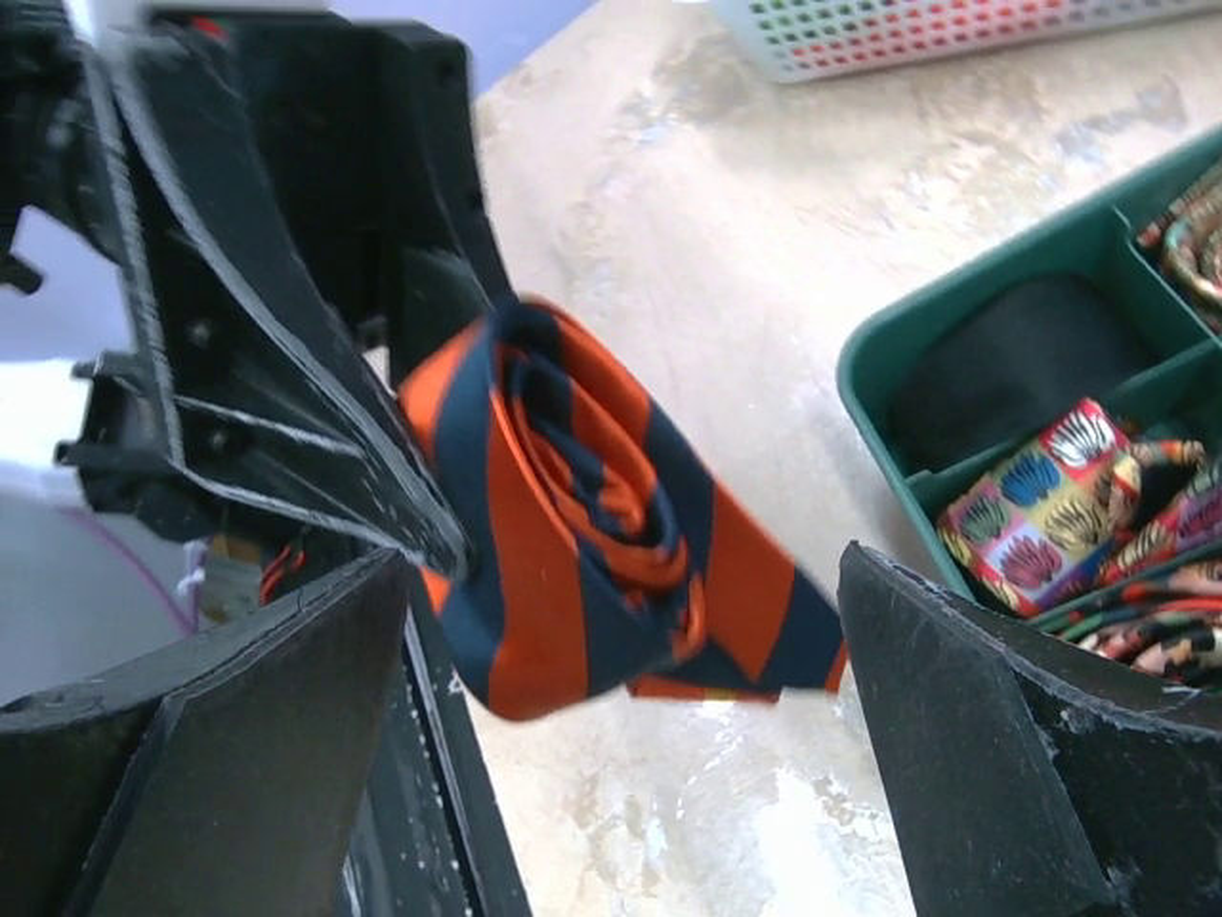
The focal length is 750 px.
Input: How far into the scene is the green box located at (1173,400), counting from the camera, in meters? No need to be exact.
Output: 0.27
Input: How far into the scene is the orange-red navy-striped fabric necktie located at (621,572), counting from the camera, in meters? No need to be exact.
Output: 0.16
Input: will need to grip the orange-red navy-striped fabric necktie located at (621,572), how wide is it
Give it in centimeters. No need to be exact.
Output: 8
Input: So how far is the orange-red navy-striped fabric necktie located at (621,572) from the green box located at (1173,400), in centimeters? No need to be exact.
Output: 23
